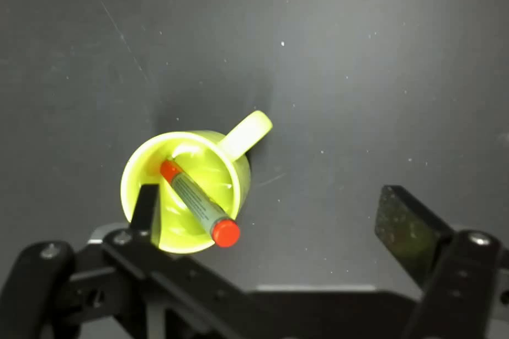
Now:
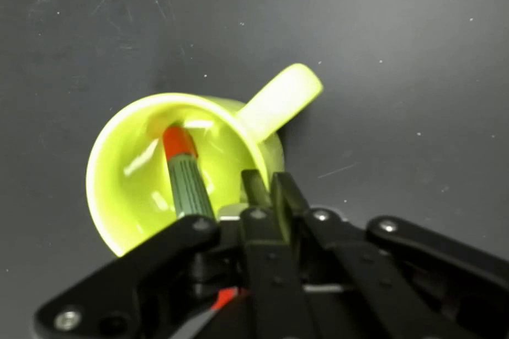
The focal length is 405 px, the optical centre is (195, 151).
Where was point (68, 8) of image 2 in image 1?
[75, 74]
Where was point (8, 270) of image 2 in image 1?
hidden
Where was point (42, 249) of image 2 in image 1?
hidden
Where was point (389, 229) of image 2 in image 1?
on the gripper
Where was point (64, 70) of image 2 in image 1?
[74, 119]
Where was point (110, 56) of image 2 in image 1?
[108, 107]
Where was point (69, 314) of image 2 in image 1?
on the gripper
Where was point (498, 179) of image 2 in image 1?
[374, 178]
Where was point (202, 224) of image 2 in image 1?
on the gripper
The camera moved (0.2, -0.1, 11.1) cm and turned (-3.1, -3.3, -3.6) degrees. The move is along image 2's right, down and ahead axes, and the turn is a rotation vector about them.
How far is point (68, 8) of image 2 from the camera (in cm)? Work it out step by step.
Match in image 1: (75, 74)
Lens distortion: small
With the camera's turn undone = (75, 74) rotated by (3.1, 3.3, 3.6) degrees = (104, 46)
Parallax in y = 46 - 8 = 38 px
Pixels from centre = 46 - 151 = -105 px
Depth = (focal length * move down - pixels from centre * move ahead) / parallax = (405 * (-0.1) - (-105) * 11.1) / 38 = (-40.5 - (-1165.5)) / 38 = 1125 / 38 = 29.6 cm
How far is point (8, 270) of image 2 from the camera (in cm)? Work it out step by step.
Match in image 1: hidden, so can't triangulate
Depth by eye: about 34.1 cm
